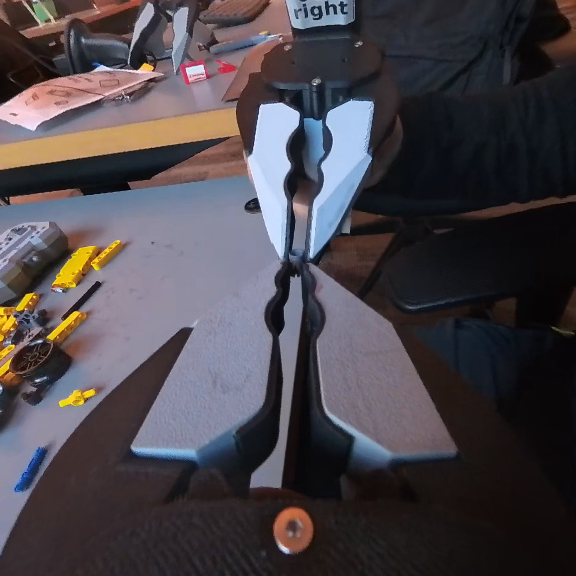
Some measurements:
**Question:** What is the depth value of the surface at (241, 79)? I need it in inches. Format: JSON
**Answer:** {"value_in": 16.9}

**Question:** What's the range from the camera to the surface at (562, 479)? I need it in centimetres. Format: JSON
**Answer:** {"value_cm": 15.8}

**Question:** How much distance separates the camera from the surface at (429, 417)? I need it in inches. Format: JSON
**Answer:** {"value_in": 2.7}

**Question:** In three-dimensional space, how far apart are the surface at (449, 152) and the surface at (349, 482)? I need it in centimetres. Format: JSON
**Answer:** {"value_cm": 29.5}

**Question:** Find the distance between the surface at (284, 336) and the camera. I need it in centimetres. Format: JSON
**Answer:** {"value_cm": 23.6}

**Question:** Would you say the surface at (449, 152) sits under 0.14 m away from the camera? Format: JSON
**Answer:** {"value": false}

